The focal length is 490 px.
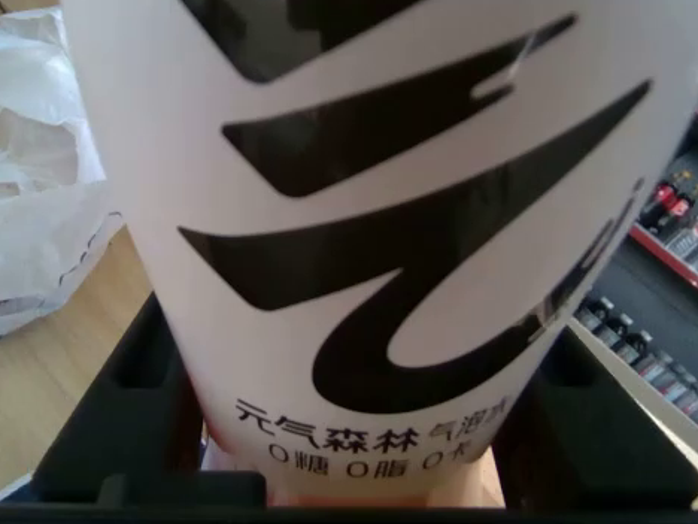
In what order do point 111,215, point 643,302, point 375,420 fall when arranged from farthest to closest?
point 643,302
point 111,215
point 375,420

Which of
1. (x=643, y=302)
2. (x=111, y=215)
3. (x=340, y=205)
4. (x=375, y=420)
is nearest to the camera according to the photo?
(x=340, y=205)

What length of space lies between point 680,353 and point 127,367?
2.10m

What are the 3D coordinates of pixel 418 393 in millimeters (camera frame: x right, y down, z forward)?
(9, 17, 66)

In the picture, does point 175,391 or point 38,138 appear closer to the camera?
point 175,391

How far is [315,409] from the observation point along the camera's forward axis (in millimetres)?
67

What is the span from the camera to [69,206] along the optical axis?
236mm

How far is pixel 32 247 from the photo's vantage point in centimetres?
22.5

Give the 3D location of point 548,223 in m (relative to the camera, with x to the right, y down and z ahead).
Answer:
(0.021, -0.004, 0.053)

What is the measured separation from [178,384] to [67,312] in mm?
228

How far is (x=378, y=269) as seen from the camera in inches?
2.07

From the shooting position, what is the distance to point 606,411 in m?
0.08

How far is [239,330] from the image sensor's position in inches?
2.39

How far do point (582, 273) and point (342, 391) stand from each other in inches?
1.31

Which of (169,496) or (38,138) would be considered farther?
(38,138)

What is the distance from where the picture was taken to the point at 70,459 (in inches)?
2.54

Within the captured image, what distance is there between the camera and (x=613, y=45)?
0.141 feet

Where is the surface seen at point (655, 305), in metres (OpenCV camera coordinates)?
(1.058, 0.151, 1.789)

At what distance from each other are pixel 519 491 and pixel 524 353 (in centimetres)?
3.1

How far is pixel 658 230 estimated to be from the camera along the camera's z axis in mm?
1612

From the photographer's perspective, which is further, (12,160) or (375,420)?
(12,160)

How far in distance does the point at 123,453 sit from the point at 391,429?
3.8 centimetres

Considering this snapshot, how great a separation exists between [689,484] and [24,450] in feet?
0.78
